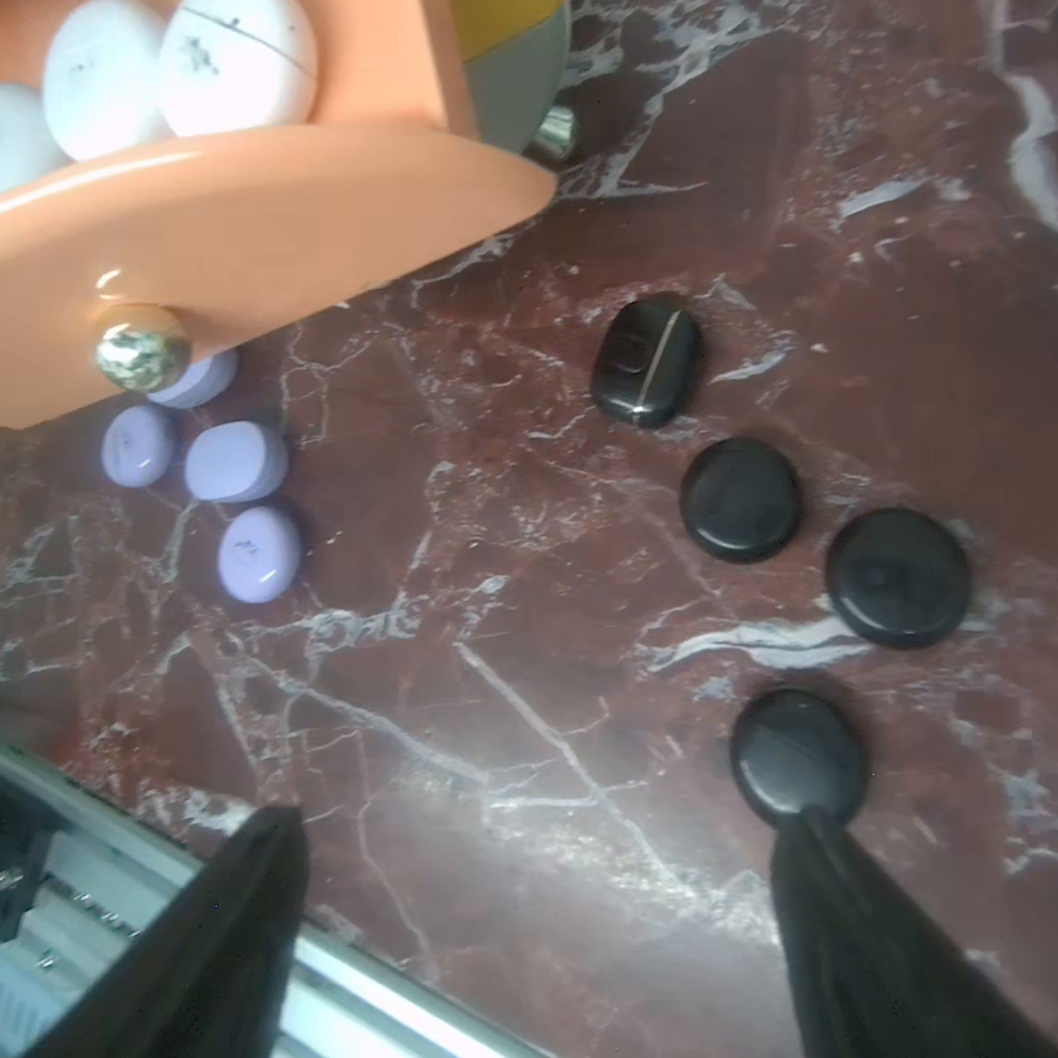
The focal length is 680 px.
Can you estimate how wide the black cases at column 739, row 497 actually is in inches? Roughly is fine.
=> 2
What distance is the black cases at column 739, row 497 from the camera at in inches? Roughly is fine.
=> 11
